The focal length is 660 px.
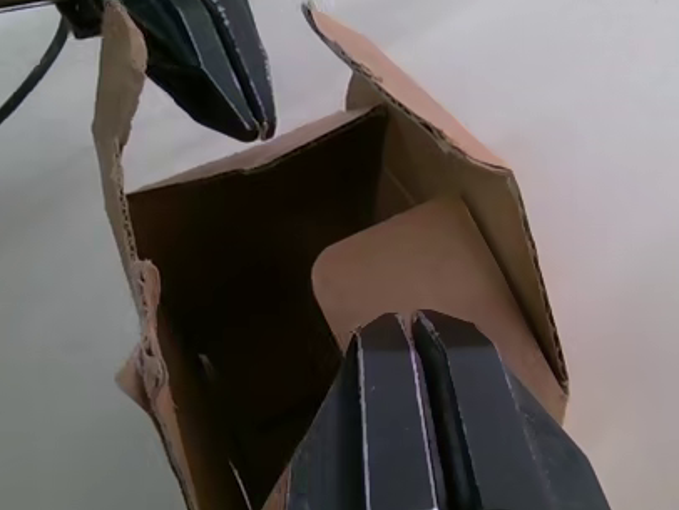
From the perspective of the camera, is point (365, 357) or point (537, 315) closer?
point (365, 357)

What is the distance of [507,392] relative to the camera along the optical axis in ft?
0.23

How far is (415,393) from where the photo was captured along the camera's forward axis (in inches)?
2.68

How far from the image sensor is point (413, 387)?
0.226ft

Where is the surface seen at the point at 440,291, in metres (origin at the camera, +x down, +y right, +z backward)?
(0.007, 0.018, -0.117)

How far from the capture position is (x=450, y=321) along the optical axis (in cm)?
8.4

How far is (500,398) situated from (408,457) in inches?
0.56

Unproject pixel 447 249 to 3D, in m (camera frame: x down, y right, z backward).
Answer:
(-0.001, 0.020, -0.121)

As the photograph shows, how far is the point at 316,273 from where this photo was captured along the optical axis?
11.8cm

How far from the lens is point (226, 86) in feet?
0.48

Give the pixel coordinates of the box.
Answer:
[246,273]

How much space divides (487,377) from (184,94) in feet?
0.37

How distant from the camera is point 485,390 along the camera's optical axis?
0.07 meters

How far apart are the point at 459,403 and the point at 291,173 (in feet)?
0.33

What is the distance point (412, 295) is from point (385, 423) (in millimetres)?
54

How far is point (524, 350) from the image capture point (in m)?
0.11

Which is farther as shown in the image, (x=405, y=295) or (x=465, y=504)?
(x=405, y=295)
